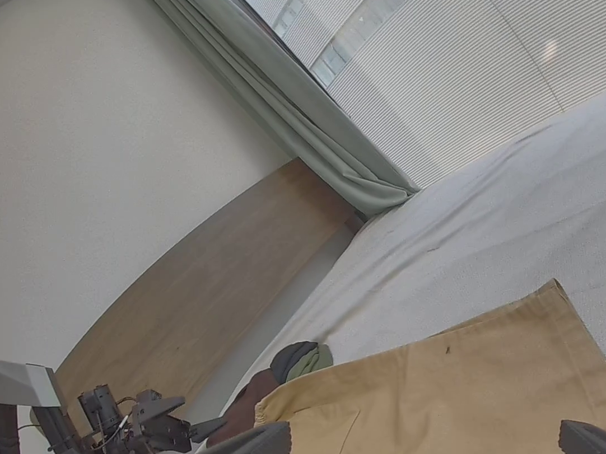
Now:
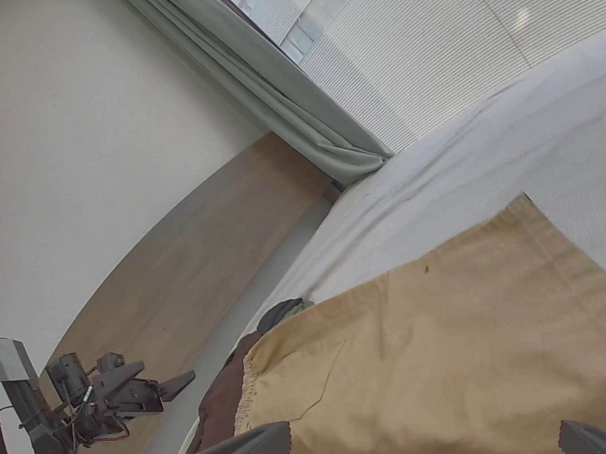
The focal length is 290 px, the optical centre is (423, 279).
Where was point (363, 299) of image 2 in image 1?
[381, 370]
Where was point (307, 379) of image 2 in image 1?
[320, 446]
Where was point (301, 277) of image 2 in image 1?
[317, 314]
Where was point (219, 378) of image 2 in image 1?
[230, 411]
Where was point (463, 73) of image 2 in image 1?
[492, 110]
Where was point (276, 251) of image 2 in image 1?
[294, 278]
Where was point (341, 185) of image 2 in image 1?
[364, 216]
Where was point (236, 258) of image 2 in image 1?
[254, 284]
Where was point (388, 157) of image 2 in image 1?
[413, 191]
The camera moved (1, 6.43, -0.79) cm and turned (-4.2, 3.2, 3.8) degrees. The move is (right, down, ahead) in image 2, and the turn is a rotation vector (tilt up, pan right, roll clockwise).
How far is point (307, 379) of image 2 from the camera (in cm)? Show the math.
Same point in image 1: (320, 446)
Lens distortion: too large to triangulate
Estimated depth ≈ 31.5 cm
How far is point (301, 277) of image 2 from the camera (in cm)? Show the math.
Same point in image 1: (317, 314)
Lens distortion: small
With the camera's turn undone = (317, 314) rotated by (4.2, -3.2, -3.8) degrees = (301, 301)
Shift in y = 301 - 277 = 24 px
Pixels from centre = 301 - 279 = 22 px
Depth = (focal length * move down - pixels from centre * move ahead) / shift = (290 * 6.43 - 22 * (-0.79)) / 24 = (1864.7 - (-17.38)) / 24 = 1882.08 / 24 = 78.4 cm
